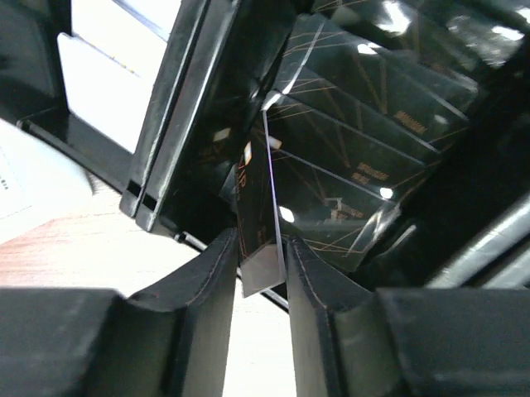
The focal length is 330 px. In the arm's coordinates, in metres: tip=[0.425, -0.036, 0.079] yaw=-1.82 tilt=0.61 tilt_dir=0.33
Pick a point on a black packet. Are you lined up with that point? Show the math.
Black packet: pixel (313, 138)
Spot straight below the gripper: (260, 237)
Error right in the image ≈ 0.013 m
Error up in the image ≈ 0.039 m
Image right, in the arm's axes = (cos(yaw), sin(yaw)) = (cos(-1.82), sin(-1.82)) = (-0.247, -0.969)
Image up, in the arm's axes = (-sin(yaw), cos(yaw)) = (0.969, -0.247)
Move = error right × image right + error up × image up = 0.013 × (-0.247, -0.969) + 0.039 × (0.969, -0.247) = (0.035, -0.022) m
Goal = tip + move = (0.425, -0.036) + (0.035, -0.022) = (0.460, -0.058) m
Distance to move = √(0.035² + (-0.022)²) = 0.041 m
Lined up (within 0.02 m)? 0.041 ≥ 0.02, so no
